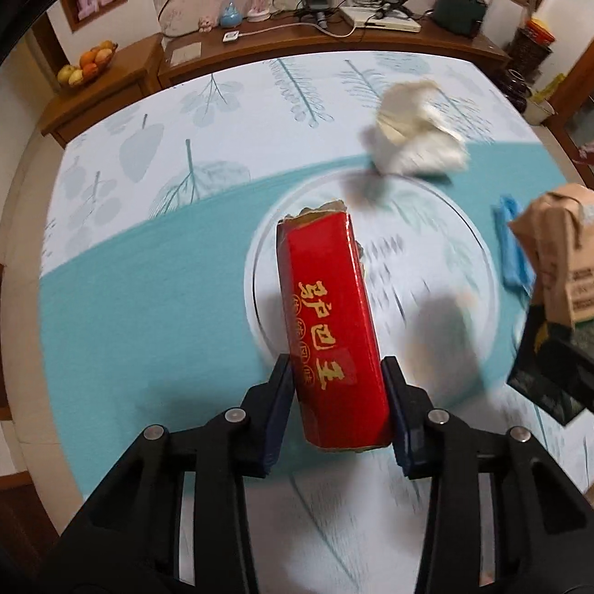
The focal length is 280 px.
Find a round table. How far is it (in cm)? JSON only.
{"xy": [141, 283], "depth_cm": 19.2}
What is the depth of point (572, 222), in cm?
8.7
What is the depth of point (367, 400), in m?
0.093
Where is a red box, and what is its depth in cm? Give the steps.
Position in the image: (328, 311)
Opposite edges: (287, 337), (372, 322)
Span in pixels = √((372 - 287)² + (337 - 322)²) = 86 px
Physical span ≈ 3.4 cm
Depth = focal length · physical span / span in pixels = 280 · 3.4 / 86 = 11.1 cm
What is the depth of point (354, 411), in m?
0.093
